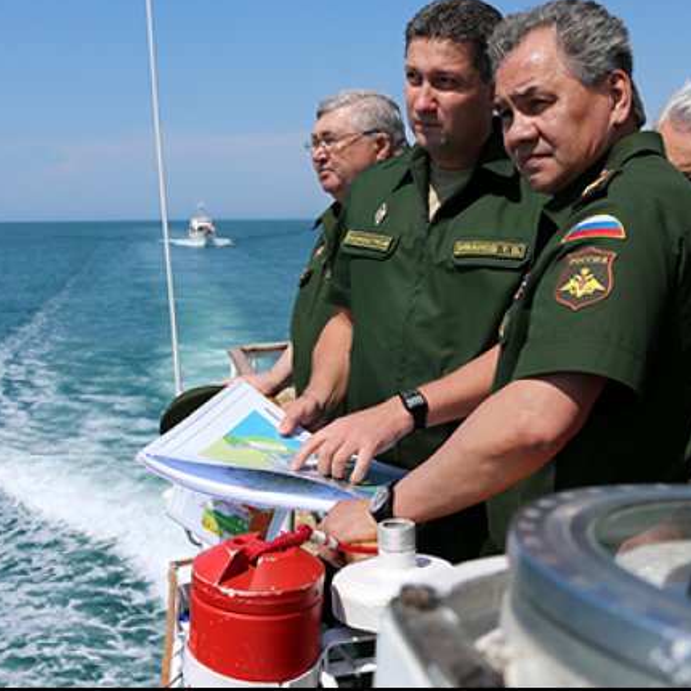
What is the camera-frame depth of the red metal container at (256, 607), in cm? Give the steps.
Opposite edges: (255, 534), (255, 685)
True size parallel to the image plane ≈ 19.8 cm
Size in the image = 685 - 534 = 151 px
Focal length ≈ 940 px
Depth = focal length × true size / size in the image = 940 × 19.8 / 151 = 123.3 cm
